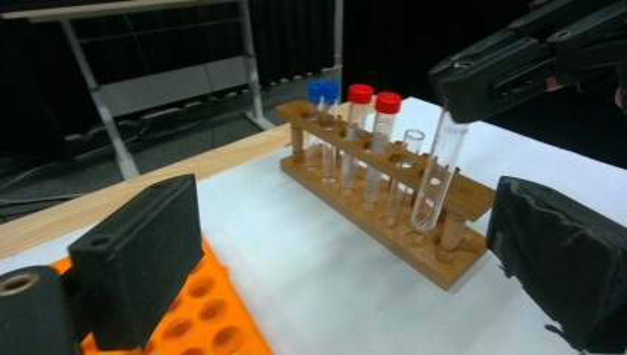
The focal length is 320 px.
[request] Answer this for the image: the wooden rack at x=392, y=222 closer to the camera than the tube at x=438, y=173? Yes or no?
[reply] No
[request] So how far is the wooden rack at x=392, y=222 from the spot at x=176, y=156, in metres? Roughly is fine.
[reply] Around 1.6 m
[request] what is distance of the spot at x=51, y=145 to the camera
Measure in metres. Roughly is fine.
[reply] Around 1.4 m
[request] So how far is the spot at x=51, y=145 from the tube at x=438, y=173, in metres? Roughly is fine.
[reply] Around 1.7 m
[request] Compared with the spot at x=37, y=176, is the spot at x=481, y=246 farther from the camera? Yes or no?
[reply] No
[request] Compute the depth of the spot at x=148, y=18 in camera coordinates. Measure in metres. Roughly is fine.
[reply] Around 1.6 m
[request] Give me the depth of the spot at x=255, y=126. Measure in metres. Roughly is fine.
[reply] Around 1.9 m
